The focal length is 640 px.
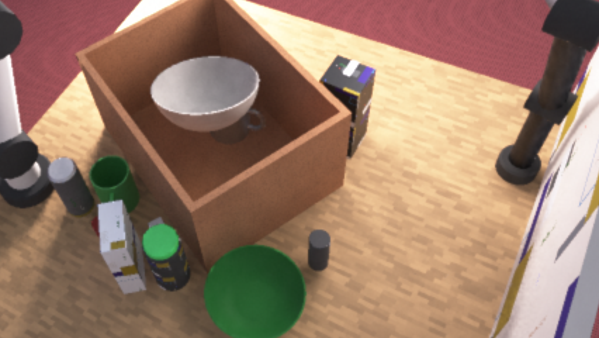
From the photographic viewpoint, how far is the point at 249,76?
1.152 m

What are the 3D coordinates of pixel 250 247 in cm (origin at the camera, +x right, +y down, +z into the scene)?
(-8.4, 13.2, 108.4)

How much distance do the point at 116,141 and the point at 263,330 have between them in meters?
0.482

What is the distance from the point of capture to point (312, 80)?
1.052 meters

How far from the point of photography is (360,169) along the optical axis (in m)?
1.222

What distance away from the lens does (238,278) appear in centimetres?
109.2

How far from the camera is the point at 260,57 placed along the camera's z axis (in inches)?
45.81

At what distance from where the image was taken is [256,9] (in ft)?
4.773

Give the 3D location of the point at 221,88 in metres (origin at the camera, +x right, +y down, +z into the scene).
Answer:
(-0.148, -0.153, 1.189)

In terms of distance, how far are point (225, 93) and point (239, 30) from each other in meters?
0.122

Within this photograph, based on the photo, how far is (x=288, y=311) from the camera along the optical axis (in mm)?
1055

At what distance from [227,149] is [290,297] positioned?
0.326m

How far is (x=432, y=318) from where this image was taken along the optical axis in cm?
107.2

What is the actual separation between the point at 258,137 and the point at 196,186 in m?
0.161
